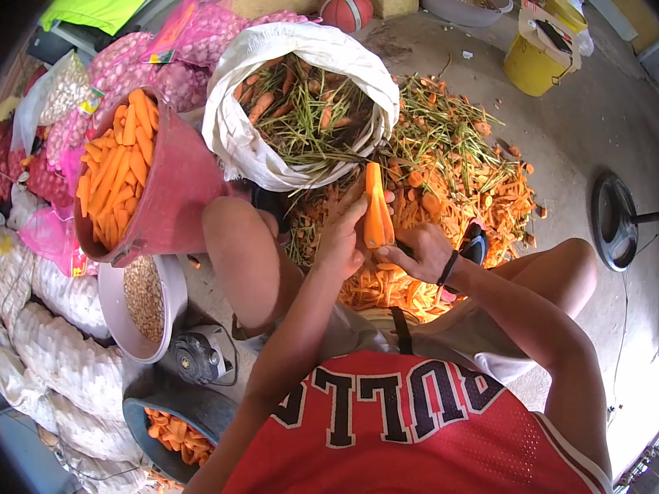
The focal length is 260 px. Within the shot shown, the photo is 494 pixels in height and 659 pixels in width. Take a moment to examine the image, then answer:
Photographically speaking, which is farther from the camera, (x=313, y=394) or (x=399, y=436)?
(x=313, y=394)

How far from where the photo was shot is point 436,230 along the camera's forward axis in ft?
1.146

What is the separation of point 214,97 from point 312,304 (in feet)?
1.653

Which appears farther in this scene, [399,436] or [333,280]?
[333,280]

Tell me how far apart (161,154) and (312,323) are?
1.403 feet

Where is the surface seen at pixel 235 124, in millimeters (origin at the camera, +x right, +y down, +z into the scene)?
(-240, -305, 551)

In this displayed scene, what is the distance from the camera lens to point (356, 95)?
61.5cm

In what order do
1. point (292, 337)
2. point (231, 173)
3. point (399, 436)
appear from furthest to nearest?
1. point (231, 173)
2. point (292, 337)
3. point (399, 436)

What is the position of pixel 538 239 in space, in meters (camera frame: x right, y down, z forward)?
(0.828, -0.039, 0.763)

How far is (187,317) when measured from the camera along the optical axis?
95.7cm

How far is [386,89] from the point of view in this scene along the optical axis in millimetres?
499

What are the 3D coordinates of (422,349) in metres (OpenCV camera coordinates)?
(0.158, 0.175, 0.388)

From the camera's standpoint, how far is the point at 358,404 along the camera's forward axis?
281mm

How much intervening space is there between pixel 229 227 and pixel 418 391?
1.195 ft

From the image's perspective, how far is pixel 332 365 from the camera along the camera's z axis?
34.3 centimetres

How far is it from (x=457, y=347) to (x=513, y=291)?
13.7 cm

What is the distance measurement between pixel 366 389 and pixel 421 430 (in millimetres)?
104

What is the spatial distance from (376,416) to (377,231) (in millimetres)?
243

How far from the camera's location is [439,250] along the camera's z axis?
33.5cm

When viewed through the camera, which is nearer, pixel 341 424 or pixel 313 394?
pixel 341 424

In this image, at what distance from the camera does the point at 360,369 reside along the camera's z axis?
330 millimetres

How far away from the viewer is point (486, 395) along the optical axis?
0.208 meters

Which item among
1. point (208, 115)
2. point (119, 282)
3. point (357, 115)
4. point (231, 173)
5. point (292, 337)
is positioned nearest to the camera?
point (292, 337)
